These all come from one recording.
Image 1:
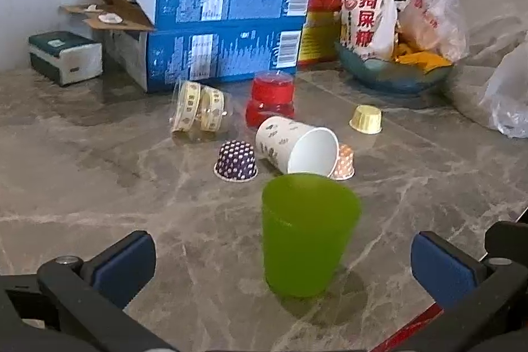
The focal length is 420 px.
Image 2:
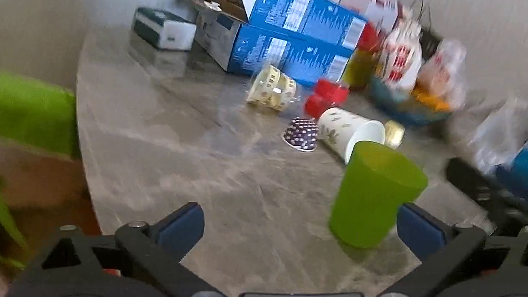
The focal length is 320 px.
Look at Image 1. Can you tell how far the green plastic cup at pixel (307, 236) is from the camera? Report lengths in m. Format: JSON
{"estimate_m": 0.286}

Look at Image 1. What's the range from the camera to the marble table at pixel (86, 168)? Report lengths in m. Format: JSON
{"estimate_m": 0.444}

